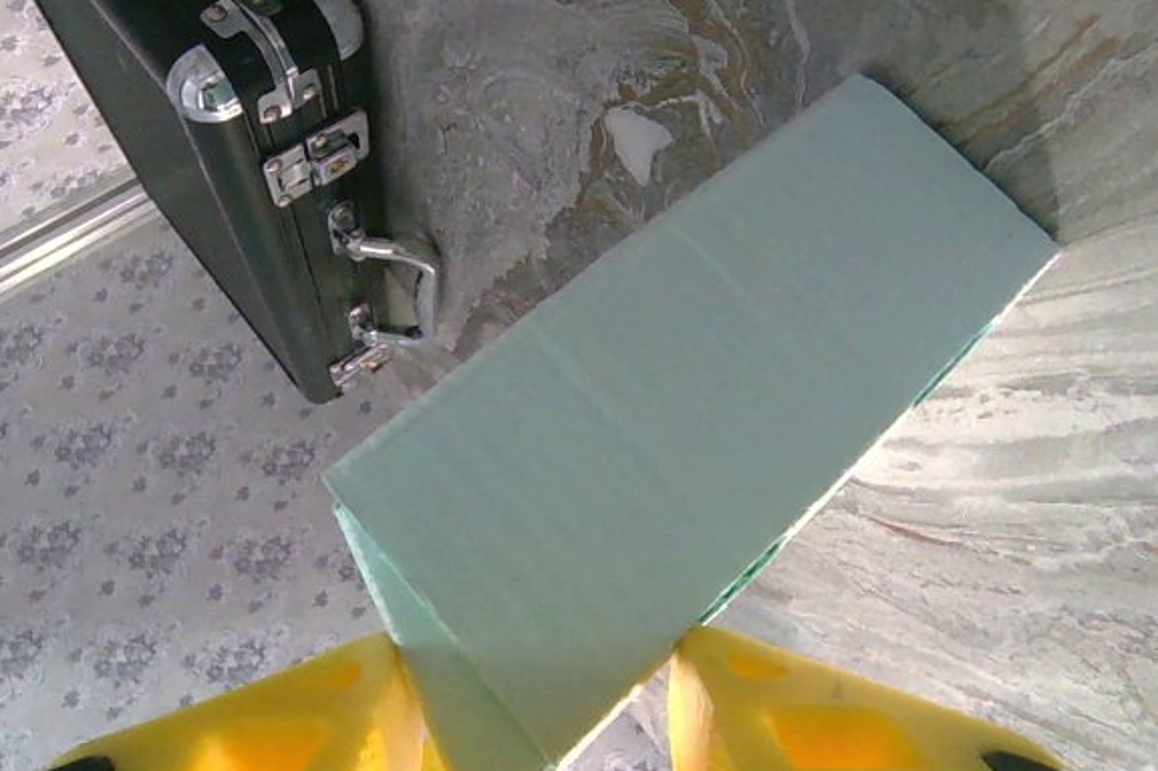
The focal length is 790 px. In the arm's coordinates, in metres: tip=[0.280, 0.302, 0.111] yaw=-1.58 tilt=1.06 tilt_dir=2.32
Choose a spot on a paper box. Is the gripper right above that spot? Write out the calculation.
Paper box: pixel (581, 494)
Where the gripper would land: (1026, 262)
Error right in the picture: about -0.012 m
Error up in the picture: about 0.012 m (measured in the arm's xy plane; from this camera angle, the point appears below the landing spot)
Picture right, in the arm's axes = (cos(yaw), sin(yaw)) = (cos(-1.58), sin(-1.58)) = (-0.009, -1.000)
Picture up, in the arm's axes = (-sin(yaw), cos(yaw)) = (1.000, -0.009)
Move = error right * picture right + error up * picture up = -0.012 * (-0.009, -1.000) + 0.012 * (1.000, -0.009) = (0.012, 0.012) m
Goal = tip + move = (0.280, 0.302) + (0.012, 0.012) = (0.292, 0.314) m
Length of the move = sqrt(0.012^2 + 0.012^2) = 0.017 m
Lined up (within 0.02 m)? 0.017 < 0.02, so yes
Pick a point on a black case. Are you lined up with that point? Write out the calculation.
Black case: pixel (204, 15)
Where the gripper would land: (1026, 262)
Error right in the picture: about -0.208 m
Error up in the picture: about -0.052 m (measured in the arm's xy plane; from this camera angle, the point appears above the landing spot)
Picture right, in the arm's axes = (cos(yaw), sin(yaw)) = (cos(-1.58), sin(-1.58)) = (-0.009, -1.000)
Picture up, in the arm's axes = (-sin(yaw), cos(yaw)) = (1.000, -0.009)
Move = error right * picture right + error up * picture up = -0.208 * (-0.009, -1.000) + (-0.052) * (1.000, -0.009) = (-0.050, 0.208) m
Goal = tip + move = (0.280, 0.302) + (-0.050, 0.208) = (0.230, 0.510) m
Length of the move = sqrt((-0.050)^2 + 0.208^2) = 0.214 m
Lined up (within 0.02 m)? 0.214 >= 0.02, so no
